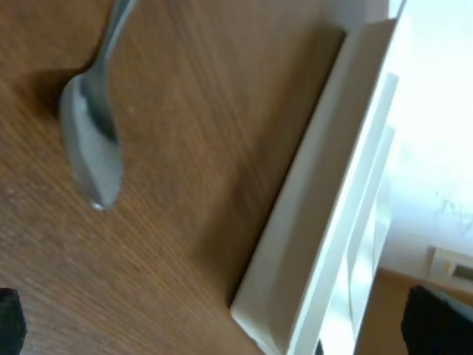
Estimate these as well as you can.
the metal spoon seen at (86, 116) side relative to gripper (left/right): Left
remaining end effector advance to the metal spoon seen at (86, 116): 3.8cm
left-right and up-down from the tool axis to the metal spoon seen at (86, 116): 3.6cm left, 3.5cm up
